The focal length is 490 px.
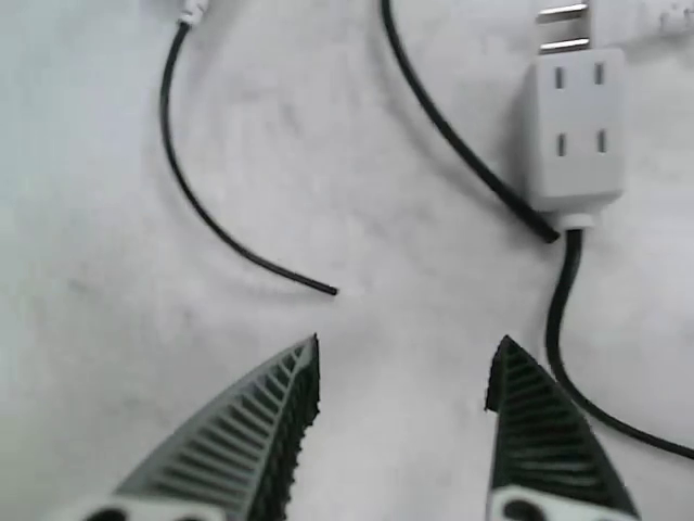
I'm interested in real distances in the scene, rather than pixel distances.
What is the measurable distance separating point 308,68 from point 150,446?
0.534 ft

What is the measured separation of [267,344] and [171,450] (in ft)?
0.336

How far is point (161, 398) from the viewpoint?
0.645ft

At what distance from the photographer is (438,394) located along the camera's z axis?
0.178m

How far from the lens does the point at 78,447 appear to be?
0.202 m

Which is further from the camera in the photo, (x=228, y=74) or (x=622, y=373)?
(x=228, y=74)

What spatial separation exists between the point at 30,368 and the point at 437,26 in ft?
0.709

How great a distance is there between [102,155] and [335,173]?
0.331 ft

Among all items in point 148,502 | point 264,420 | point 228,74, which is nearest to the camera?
point 148,502

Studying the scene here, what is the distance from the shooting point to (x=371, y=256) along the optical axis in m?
0.185

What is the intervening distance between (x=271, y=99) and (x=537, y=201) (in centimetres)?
10.9

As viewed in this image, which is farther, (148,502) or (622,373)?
(622,373)

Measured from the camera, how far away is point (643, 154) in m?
0.171

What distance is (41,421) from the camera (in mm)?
205

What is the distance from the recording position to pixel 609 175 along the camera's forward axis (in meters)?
0.157

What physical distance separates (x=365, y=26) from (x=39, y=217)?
6.24 inches

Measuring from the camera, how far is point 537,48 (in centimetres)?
17.9

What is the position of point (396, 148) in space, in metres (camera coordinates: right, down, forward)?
(0.018, -0.043, 0.186)

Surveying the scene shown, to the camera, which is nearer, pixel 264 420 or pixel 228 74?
pixel 264 420

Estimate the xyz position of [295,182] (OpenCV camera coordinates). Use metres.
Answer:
(-0.021, -0.031, 0.192)

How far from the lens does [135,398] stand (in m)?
0.199

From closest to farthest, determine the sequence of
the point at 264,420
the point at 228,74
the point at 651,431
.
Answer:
the point at 264,420 < the point at 651,431 < the point at 228,74

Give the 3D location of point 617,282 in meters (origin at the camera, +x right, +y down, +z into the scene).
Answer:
(0.093, 0.008, 0.170)
